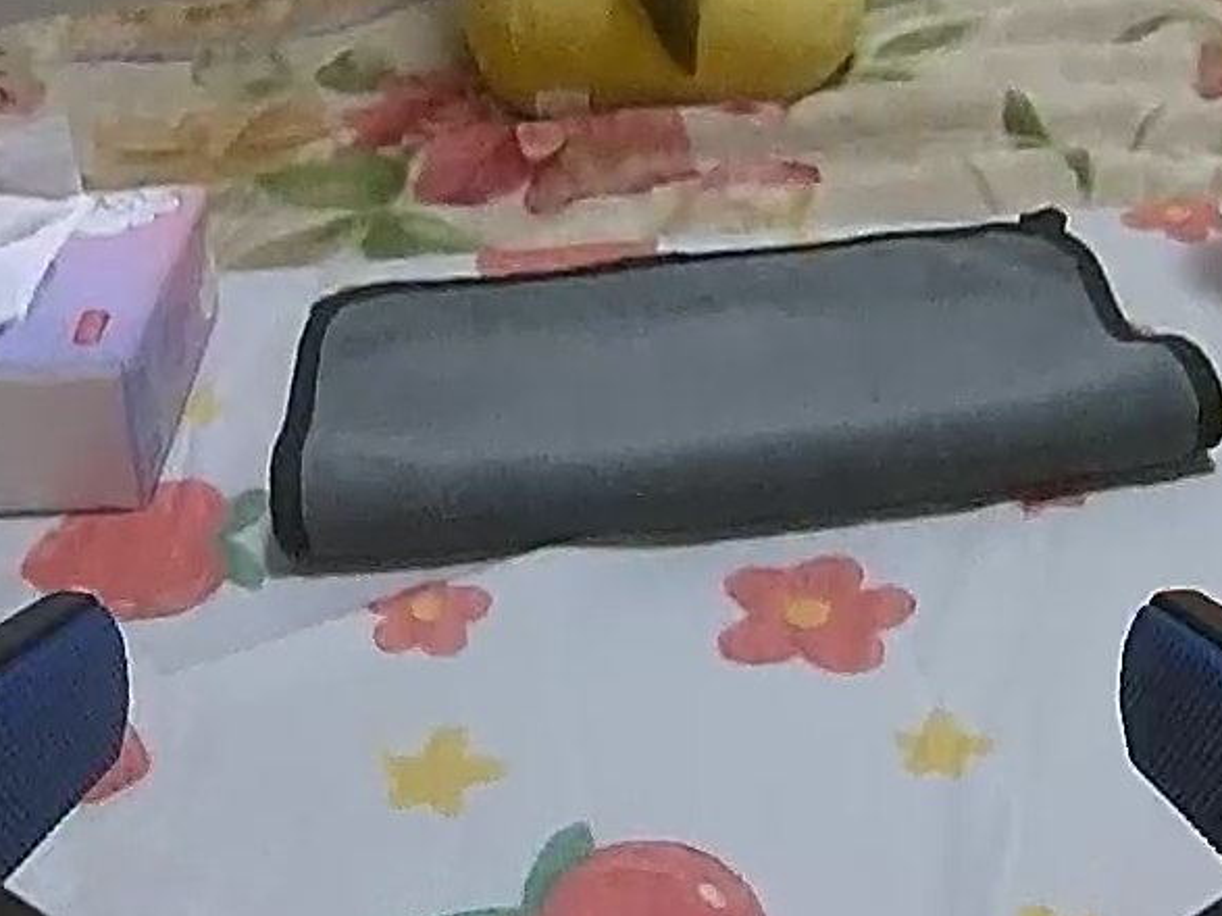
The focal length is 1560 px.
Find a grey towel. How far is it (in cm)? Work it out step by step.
Location: (673, 400)
Edge pixels: (278, 440), (1188, 341)
Apparent size = sqrt((1188 - 278)**2 + (440 - 341)**2) = 915 px
Real size ~ 29.1 cm
Depth = focal length * real size / apparent size = 1560 * 29.1 / 915 = 49.6 cm
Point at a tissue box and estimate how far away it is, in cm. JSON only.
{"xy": [59, 409], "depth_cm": 46.1}
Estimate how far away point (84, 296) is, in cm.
48.8
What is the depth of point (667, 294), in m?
0.59
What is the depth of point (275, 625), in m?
0.42
